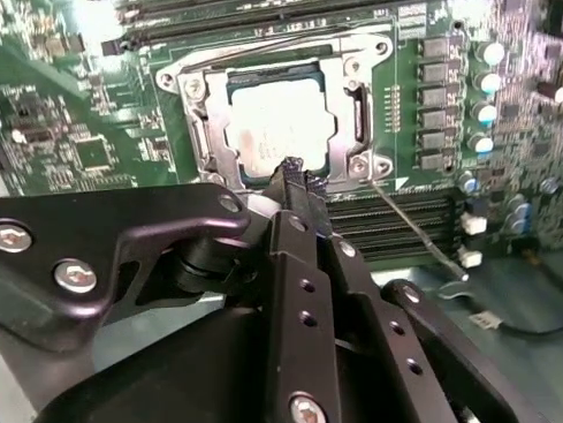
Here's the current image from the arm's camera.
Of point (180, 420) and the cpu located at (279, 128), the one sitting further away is the cpu located at (279, 128).
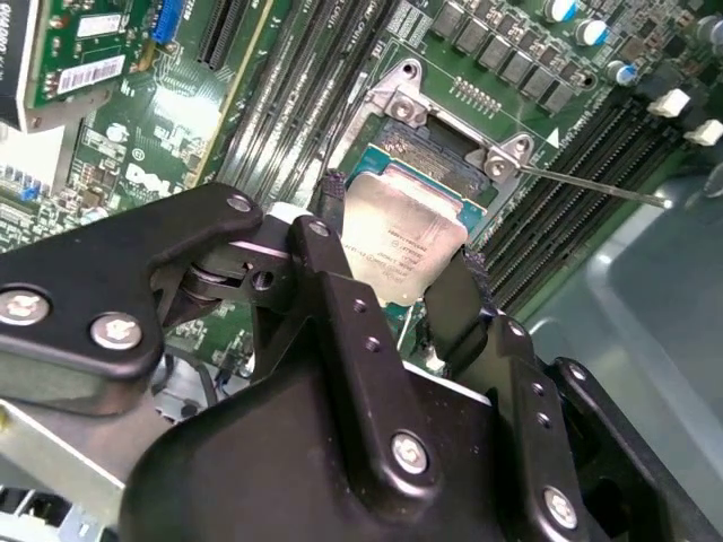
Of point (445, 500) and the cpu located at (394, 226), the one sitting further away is the cpu located at (394, 226).
